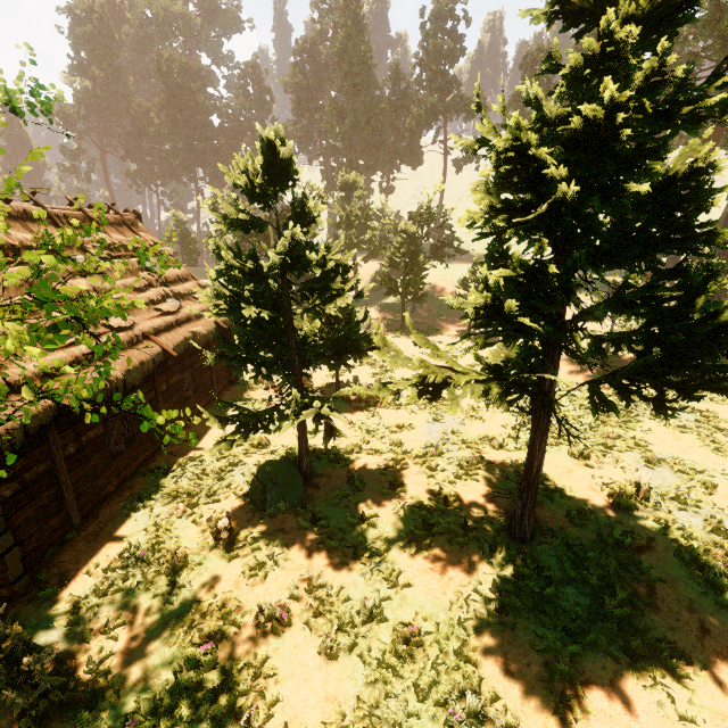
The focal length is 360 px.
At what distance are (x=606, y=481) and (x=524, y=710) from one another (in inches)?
268

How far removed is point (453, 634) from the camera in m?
6.77

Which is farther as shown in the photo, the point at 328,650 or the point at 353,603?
the point at 353,603

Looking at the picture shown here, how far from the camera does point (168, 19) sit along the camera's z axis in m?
63.5

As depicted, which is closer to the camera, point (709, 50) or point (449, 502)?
point (449, 502)

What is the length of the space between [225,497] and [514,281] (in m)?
9.33

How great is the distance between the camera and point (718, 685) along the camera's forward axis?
5980mm

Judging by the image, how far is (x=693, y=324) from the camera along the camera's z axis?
18.9 feet

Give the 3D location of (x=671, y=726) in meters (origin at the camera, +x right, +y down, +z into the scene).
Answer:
(4.66, 5.48, 5.51)

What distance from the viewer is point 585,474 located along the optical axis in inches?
423

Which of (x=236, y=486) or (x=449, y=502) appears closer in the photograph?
(x=449, y=502)

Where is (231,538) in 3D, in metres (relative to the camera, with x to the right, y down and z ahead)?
(-3.24, 4.27, 8.90)

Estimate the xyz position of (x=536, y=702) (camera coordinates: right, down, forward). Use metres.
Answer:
(2.76, 5.43, 5.84)

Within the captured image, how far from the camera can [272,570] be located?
820cm

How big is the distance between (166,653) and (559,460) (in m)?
11.1

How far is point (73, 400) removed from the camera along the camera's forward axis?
348cm

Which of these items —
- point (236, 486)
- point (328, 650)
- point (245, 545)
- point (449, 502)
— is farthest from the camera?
point (236, 486)

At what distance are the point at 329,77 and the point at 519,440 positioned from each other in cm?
6326

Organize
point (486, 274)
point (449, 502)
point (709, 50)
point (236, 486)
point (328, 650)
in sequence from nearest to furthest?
point (486, 274) → point (328, 650) → point (449, 502) → point (236, 486) → point (709, 50)

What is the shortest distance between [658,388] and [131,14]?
87.2 meters

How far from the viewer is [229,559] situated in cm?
842

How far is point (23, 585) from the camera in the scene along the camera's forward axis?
749 centimetres

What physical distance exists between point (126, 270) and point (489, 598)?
49.2 ft
